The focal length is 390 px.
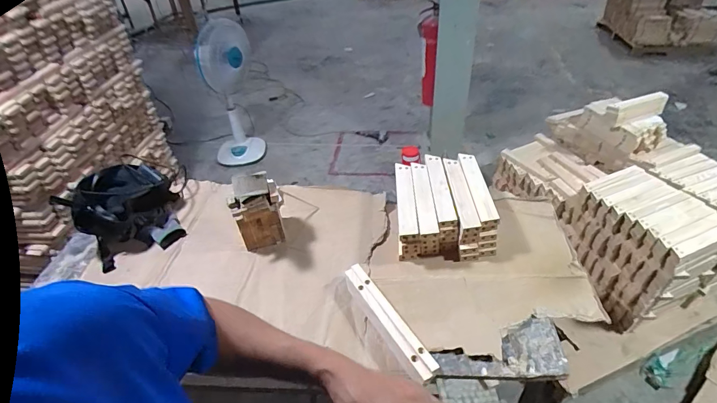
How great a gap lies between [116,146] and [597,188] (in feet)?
8.110

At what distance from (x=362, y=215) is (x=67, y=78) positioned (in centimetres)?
192.2

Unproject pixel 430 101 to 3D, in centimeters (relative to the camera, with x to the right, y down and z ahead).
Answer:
(47.1, -65.7, 258.7)

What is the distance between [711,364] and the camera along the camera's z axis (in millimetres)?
1476

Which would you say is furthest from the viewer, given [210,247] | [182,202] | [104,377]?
[182,202]

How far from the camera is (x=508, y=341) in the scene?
0.792 metres

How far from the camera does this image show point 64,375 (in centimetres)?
23.2

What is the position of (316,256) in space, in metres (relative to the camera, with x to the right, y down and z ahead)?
(-0.111, 0.144, 1.040)

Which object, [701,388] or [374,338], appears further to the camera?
[701,388]

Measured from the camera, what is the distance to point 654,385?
1.479m

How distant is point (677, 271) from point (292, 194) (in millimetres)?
1281

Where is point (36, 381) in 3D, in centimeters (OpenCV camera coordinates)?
(-18.3, 10.2, 22.4)

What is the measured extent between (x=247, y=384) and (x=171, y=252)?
0.687 metres

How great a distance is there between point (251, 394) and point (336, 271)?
0.903m

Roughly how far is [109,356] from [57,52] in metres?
2.413

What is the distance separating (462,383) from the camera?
142.1 centimetres

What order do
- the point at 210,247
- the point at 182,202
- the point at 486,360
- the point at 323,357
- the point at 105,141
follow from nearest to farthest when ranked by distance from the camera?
the point at 323,357 → the point at 486,360 → the point at 210,247 → the point at 182,202 → the point at 105,141

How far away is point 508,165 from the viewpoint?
190.7 centimetres

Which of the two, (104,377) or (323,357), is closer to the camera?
(104,377)

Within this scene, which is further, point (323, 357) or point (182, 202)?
point (182, 202)

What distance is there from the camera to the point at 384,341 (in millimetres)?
793

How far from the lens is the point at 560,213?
167.1 cm

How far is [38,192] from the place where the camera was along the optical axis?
5.614 ft
